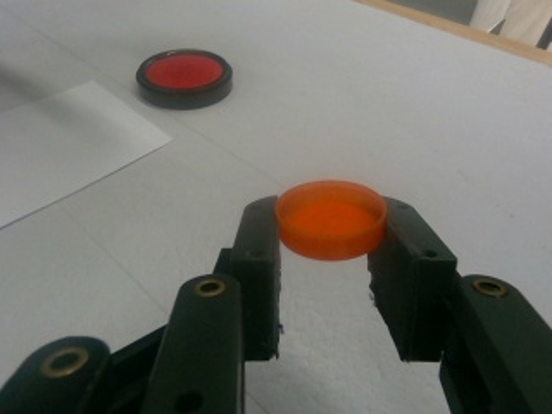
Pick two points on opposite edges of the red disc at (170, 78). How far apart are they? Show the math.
Actual size ~ 6.6 cm
Edges: (137, 78), (232, 78)
Apparent size = 232 - 137 = 95 px
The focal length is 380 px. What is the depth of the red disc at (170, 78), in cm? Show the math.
Distance = focal length * actual size / apparent size = 380 * 6.6 / 95 = 26.4 cm
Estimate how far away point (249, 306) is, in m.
0.072
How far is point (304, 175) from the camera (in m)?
0.221
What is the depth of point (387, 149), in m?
0.244
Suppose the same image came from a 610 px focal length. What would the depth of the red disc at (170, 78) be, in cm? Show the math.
Distance = focal length * actual size / apparent size = 610 * 6.6 / 95 = 42.4 cm
